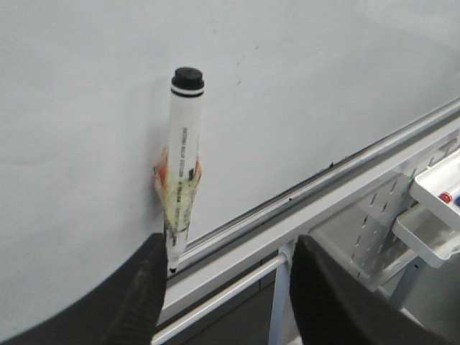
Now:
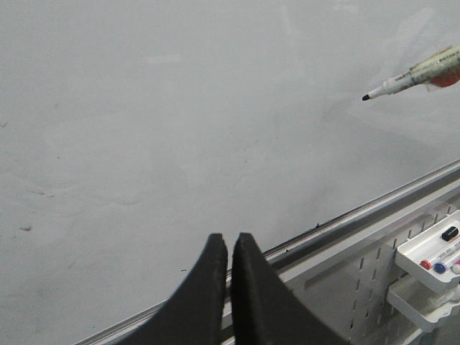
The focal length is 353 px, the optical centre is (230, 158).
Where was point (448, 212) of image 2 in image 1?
out of view
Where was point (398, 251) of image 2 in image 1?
[415, 181]
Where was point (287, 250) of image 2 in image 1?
[290, 199]
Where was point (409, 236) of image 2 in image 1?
[429, 164]
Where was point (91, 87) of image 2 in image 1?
out of view
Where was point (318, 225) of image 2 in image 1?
[332, 164]
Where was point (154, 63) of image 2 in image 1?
out of view
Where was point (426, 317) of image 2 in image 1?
[435, 251]
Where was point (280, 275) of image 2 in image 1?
[278, 227]
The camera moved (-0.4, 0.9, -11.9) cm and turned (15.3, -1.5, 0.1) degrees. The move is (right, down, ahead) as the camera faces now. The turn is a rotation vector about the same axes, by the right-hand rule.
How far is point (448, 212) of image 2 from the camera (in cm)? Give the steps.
Same point in image 1: out of view, so can't triangulate
Depth ≈ 65.5 cm
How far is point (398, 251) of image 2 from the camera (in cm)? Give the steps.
Same point in image 1: (415, 181)
Lens distortion: small
Corrected for the turn = (415, 181) rotated by (-15.3, 1.5, -0.1) degrees = (438, 280)
Disparity in x = 438 - 398 = 40 px
Pixels from centre = 438 - 230 = 208 px
Depth = (focal length · move right - pixels from centre · move ahead) / disparity = (353 · (-0.4) - 208 · (-11.9)) / 40 = (-141.2 - (-2475.2)) / 40 = 2334 / 40 = 58.4 cm
